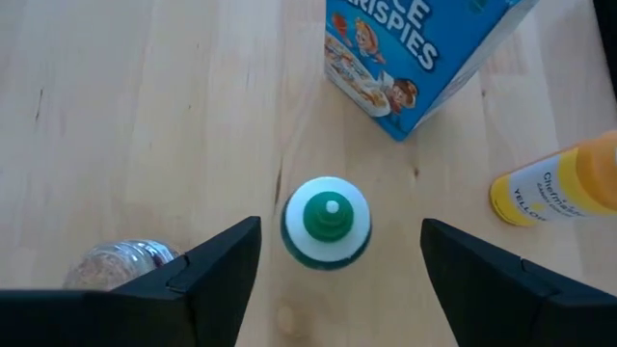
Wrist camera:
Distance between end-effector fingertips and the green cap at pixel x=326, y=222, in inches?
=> Approximately 0.7 in.
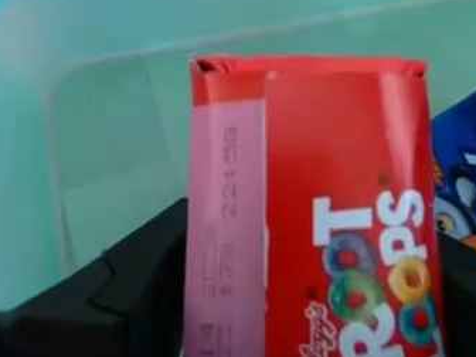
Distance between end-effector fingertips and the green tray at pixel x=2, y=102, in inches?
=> Approximately 4.5 in.
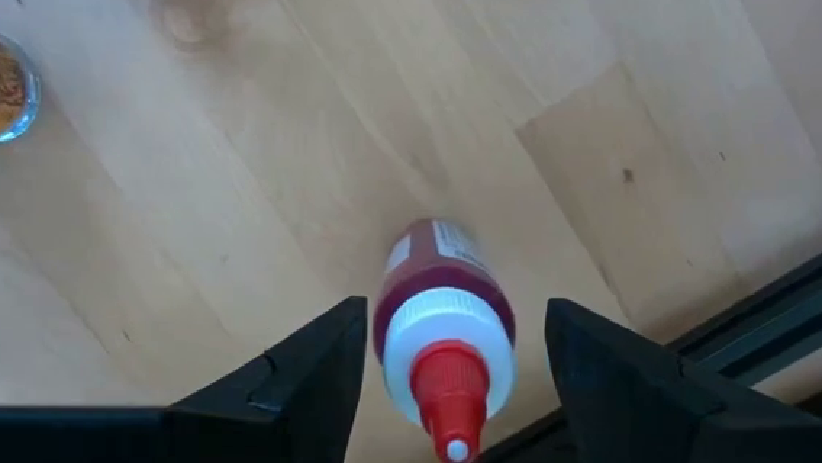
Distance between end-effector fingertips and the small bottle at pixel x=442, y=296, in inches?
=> Approximately 0.6 in.
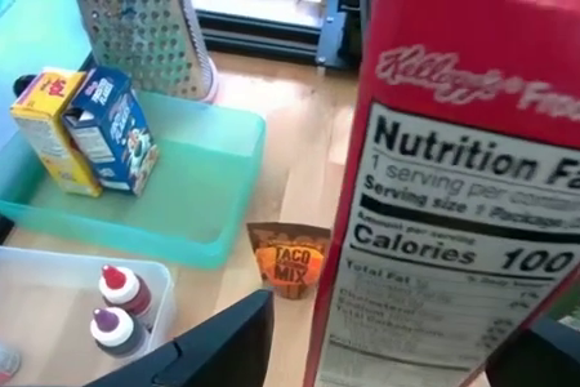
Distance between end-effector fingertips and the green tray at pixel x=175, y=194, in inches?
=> Approximately 17.5 in.
